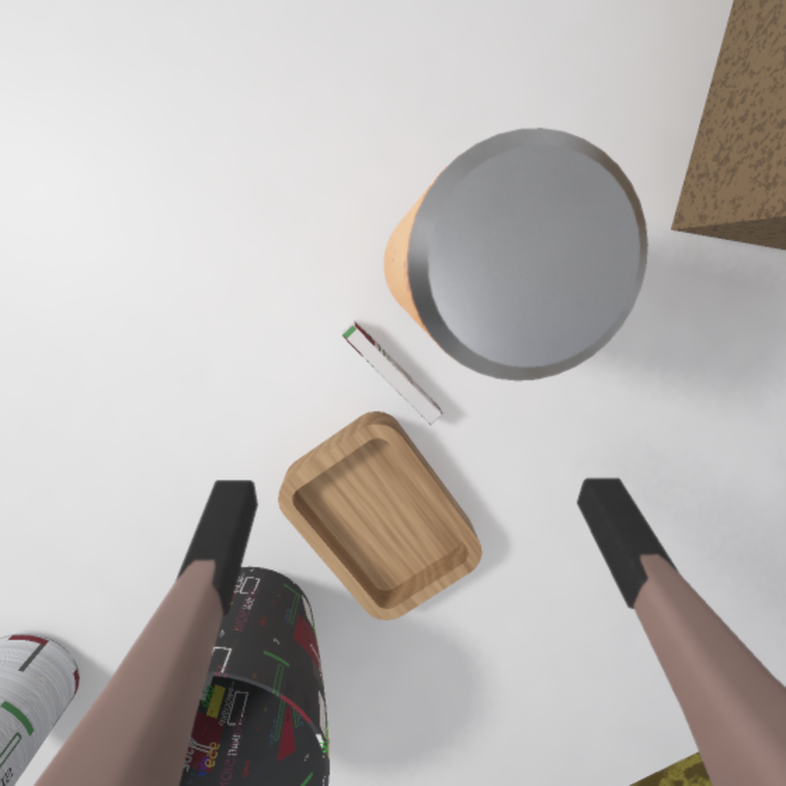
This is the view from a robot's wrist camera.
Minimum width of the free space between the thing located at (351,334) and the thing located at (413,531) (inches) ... 0.5
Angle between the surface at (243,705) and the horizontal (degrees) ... 78
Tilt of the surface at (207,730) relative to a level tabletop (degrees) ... 79
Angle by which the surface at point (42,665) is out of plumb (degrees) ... 0
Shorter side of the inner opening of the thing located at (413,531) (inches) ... 2.2
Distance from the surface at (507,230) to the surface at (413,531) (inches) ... 7.5
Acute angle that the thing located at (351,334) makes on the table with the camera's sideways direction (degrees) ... 46
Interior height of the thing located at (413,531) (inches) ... 0.6
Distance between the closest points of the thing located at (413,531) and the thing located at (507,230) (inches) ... 2.0
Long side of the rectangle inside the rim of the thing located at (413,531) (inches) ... 3.2
